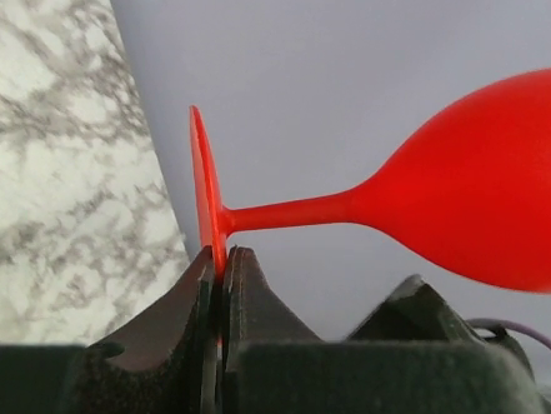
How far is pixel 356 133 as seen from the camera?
77.7 centimetres

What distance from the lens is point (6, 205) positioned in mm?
515

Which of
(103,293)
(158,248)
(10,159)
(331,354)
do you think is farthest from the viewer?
(158,248)

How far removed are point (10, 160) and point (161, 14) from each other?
39.4 centimetres

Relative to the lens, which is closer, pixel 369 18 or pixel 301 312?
pixel 369 18

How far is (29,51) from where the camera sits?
1.918 ft

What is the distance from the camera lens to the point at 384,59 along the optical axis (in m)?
0.735

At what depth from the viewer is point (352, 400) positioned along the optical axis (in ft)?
0.104

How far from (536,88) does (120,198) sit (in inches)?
25.04

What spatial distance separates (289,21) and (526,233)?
0.675 meters

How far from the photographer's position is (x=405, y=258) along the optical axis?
818 mm

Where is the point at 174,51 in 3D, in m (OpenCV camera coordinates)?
(-0.170, -0.260, 0.809)

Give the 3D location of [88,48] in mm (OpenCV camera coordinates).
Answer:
(-274, -232, 696)

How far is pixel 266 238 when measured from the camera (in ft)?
2.836

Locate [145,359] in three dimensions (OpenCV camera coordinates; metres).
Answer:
(-0.018, 0.021, 0.068)

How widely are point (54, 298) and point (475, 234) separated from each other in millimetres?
524

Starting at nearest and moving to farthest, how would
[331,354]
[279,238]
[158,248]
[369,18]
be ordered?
[331,354] < [369,18] < [158,248] < [279,238]

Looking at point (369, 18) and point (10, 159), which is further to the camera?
point (369, 18)

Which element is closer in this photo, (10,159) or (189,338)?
(189,338)

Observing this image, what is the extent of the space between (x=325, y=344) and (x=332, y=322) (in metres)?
0.873

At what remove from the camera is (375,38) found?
2.394ft

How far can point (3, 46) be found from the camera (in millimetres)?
545
